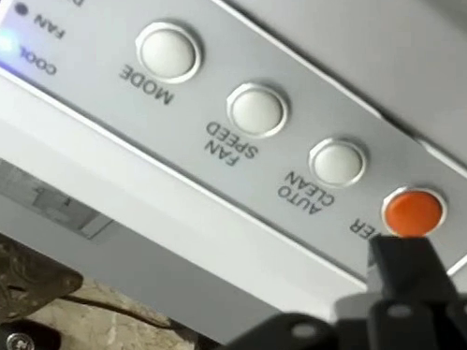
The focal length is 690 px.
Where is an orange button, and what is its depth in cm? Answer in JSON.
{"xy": [414, 212], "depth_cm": 19.1}
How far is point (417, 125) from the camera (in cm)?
18.0
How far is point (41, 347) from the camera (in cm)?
77.3
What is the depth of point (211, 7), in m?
0.164
